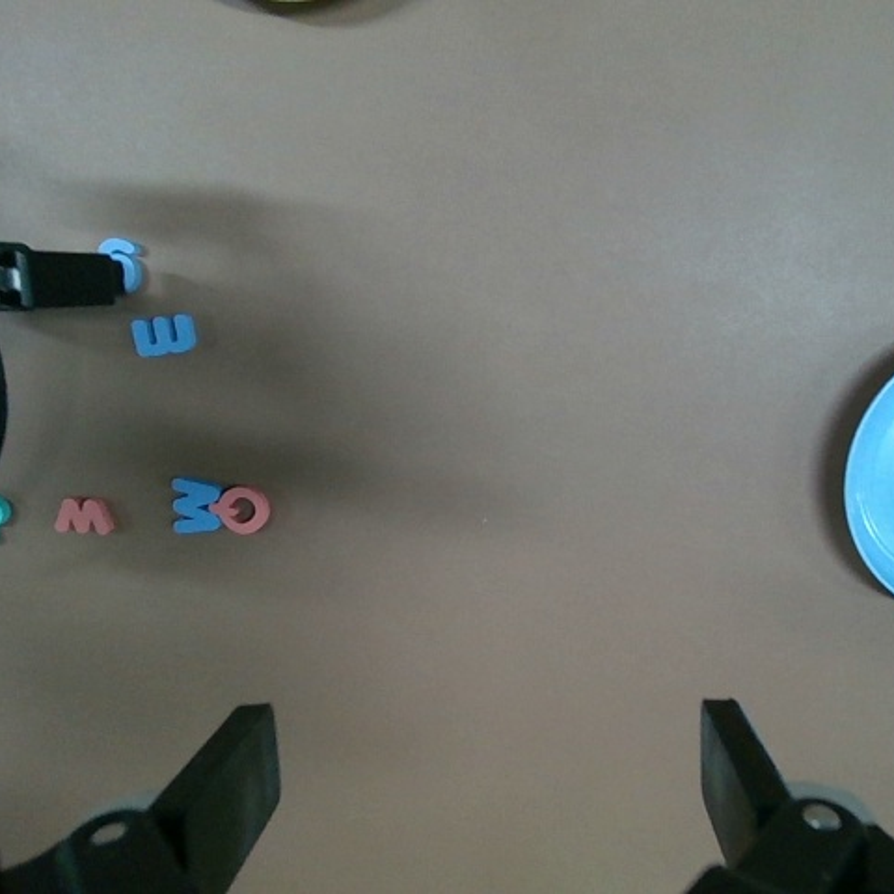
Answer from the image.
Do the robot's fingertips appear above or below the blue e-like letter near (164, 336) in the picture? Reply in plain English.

In the picture, the robot's fingertips are below the blue e-like letter near (164, 336).

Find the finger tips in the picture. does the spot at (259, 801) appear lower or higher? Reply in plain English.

The spot at (259, 801) is lower in the picture.

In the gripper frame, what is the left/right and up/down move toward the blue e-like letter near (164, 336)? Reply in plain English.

The sideways and vertical offset from the gripper's axis to the blue e-like letter near (164, 336) is 22.5 centimeters to the left and 9.8 centimeters up.

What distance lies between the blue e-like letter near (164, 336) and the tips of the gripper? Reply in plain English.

The gap from the gripper tips to the blue e-like letter near (164, 336) is around 39.4 centimeters.

